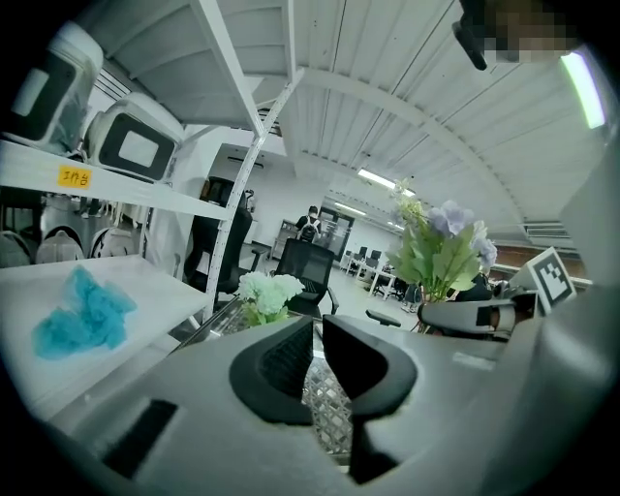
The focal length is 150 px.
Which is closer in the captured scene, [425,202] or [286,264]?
[286,264]

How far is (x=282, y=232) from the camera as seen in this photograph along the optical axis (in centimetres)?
395.6

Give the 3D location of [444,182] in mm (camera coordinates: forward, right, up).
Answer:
(2197, 2593, 1260)

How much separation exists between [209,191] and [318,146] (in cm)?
268.9

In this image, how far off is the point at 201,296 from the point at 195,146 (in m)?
0.856

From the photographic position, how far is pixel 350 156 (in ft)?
9.021

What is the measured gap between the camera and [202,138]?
2.119ft

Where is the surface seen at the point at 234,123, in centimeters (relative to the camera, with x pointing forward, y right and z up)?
(52.5, -37.5, 58.5)

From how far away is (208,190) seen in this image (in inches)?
33.66

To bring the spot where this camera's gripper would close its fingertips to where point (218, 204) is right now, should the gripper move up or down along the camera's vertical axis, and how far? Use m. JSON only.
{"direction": "up", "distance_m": 0.326}

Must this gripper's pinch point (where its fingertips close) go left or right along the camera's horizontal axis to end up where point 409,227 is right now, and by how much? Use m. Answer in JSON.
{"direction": "right", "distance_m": 0.122}

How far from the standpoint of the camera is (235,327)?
453 millimetres

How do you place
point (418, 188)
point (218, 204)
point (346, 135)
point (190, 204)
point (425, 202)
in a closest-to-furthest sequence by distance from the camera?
1. point (190, 204)
2. point (218, 204)
3. point (346, 135)
4. point (418, 188)
5. point (425, 202)

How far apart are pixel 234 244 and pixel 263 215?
10.864 feet

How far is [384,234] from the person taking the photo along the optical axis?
446.5 centimetres

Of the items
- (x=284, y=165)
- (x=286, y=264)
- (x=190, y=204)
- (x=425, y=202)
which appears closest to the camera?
(x=190, y=204)

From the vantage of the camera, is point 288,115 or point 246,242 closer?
point 288,115

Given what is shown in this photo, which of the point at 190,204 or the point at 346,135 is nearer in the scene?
the point at 190,204

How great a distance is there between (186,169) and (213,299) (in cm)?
77.9

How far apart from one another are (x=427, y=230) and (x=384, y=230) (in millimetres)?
4816

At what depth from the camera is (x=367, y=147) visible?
228.5cm

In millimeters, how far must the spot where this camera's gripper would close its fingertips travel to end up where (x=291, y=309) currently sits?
1094

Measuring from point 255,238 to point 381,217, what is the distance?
12.405ft

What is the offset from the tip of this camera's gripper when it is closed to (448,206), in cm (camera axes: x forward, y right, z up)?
(2.4, 15.1, 10.0)

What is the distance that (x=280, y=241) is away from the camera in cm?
396.8

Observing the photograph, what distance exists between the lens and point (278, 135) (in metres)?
3.119

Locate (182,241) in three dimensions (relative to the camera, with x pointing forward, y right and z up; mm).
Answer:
(807, -900, 28)
